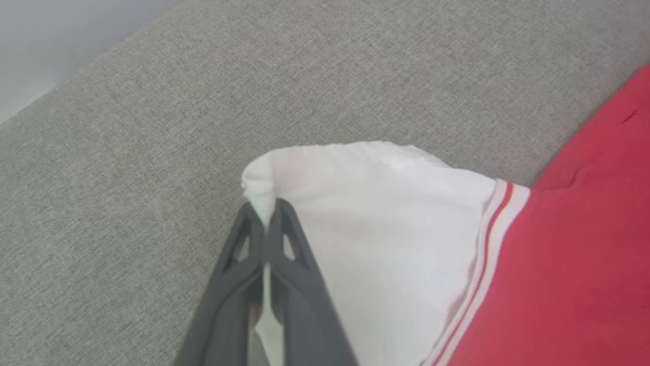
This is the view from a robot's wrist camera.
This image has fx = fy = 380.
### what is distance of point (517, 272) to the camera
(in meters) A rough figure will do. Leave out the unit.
0.21

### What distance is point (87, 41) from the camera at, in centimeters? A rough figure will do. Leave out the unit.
37

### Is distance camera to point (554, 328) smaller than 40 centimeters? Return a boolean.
true

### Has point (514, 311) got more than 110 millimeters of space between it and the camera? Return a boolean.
true

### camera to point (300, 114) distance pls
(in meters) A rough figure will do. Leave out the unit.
0.23

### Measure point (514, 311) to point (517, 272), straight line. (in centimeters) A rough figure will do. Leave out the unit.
2

